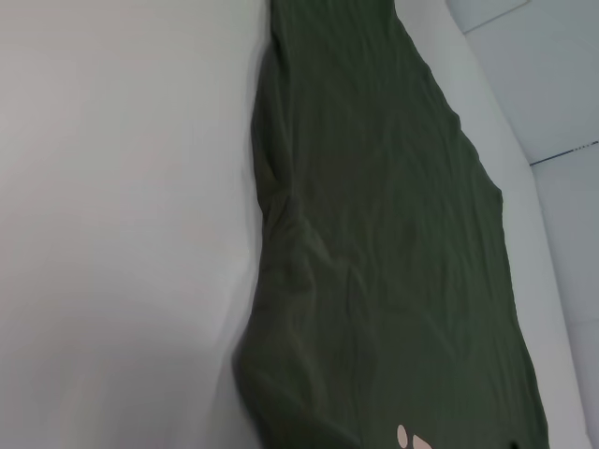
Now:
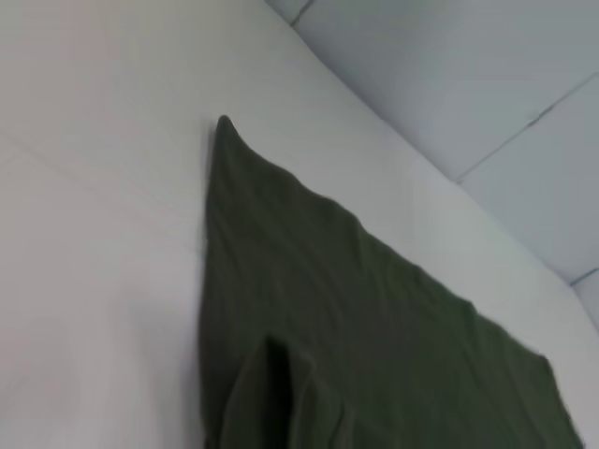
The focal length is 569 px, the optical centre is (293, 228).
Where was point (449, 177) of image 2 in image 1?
[460, 29]
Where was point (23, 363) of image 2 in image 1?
[145, 26]
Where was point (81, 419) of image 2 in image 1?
[184, 90]
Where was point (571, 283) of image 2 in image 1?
[531, 164]
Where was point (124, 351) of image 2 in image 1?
[211, 53]
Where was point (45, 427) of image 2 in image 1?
[161, 83]
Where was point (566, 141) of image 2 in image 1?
[578, 21]
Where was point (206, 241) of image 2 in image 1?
out of view
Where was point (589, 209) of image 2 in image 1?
[573, 94]
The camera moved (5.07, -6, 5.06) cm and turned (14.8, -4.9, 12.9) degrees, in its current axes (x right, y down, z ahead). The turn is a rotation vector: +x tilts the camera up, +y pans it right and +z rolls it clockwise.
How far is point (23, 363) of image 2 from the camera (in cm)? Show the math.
Same point in image 1: (145, 26)
Lens distortion: small
With the camera's turn undone = (145, 26) rotated by (-14.8, 4.9, -12.9) degrees = (179, 212)
Shift in x = 179 − 23 = 156 px
Pixels from centre = 179 − 293 = -114 px
Depth = (focal length × move right − pixels from centre × move ahead) ÷ shift = (569 × 5.07 − (-114) × 5.06) ÷ 156 = (2884.83 − (-576.84)) ÷ 156 = 3461.67 ÷ 156 = 22.2 cm
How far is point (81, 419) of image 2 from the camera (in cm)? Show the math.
Same point in image 1: (184, 90)
Lens distortion: small
With the camera's turn undone = (184, 90) rotated by (-14.8, 4.9, -12.9) degrees = (225, 261)
Shift in y = 261 − 419 = -158 px
Pixels from centre = 261 − 228 = 33 px
Depth = (focal length × move down − pixels from centre × move ahead) ÷ shift = (569 × (-6) − 33 × 5.06) ÷ (-158) = (-3414 − 166.98) ÷ (-158) = -3580.98 ÷ (-158) = 22.7 cm
